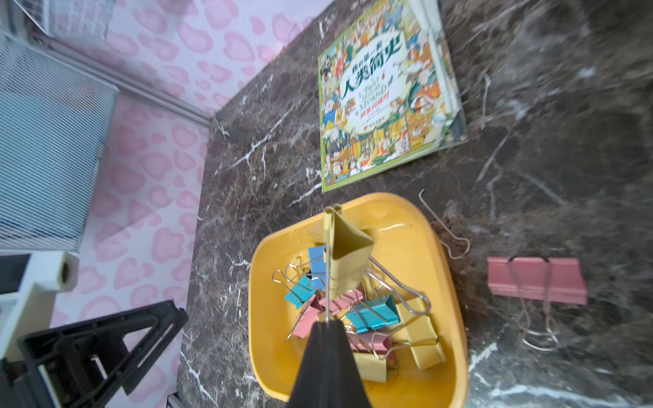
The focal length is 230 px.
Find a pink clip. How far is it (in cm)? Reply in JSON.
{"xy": [568, 289], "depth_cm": 14.7}
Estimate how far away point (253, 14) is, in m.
0.46
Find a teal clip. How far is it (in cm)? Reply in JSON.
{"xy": [372, 315], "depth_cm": 23.3}
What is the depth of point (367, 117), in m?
0.30
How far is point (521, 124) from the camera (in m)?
0.19
